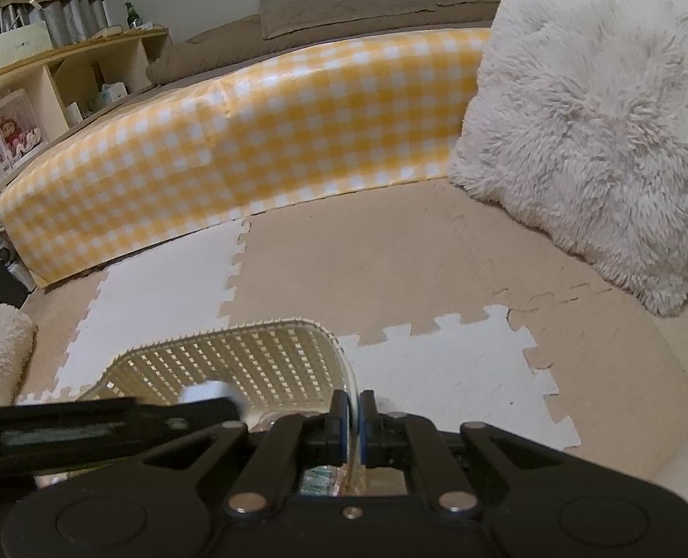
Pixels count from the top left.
> Point to the floor, then give the depth in cm.
(396, 264), 38.9 cm
> Locate a pillow with one point.
(598, 121)
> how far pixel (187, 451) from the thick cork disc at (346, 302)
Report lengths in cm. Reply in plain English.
I can't find the thick cork disc in this picture.
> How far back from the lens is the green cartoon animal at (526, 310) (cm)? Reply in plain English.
I don't see the green cartoon animal anywhere in the frame.
